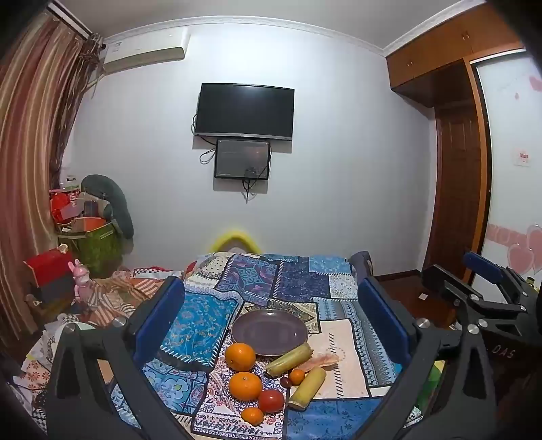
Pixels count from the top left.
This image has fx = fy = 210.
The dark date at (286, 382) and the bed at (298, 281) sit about 0.480 meters from each other.
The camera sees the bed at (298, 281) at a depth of 0.781 meters.
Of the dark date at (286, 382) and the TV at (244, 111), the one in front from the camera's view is the dark date.
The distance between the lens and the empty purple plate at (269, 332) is 0.485 meters.
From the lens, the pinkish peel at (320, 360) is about 0.365 meters away.
